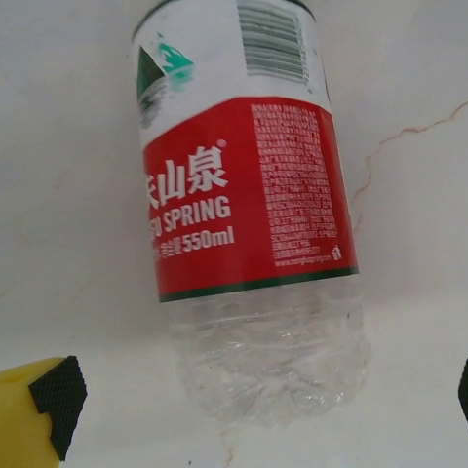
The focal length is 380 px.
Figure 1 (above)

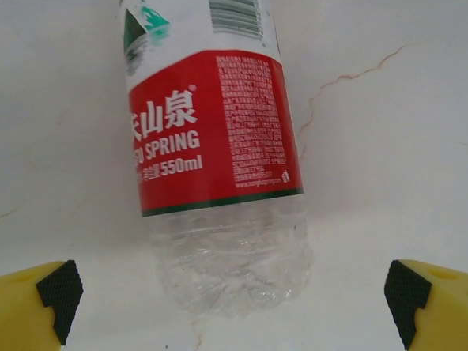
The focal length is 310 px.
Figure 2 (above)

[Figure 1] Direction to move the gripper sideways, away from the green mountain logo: right.
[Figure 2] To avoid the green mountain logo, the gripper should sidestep right.
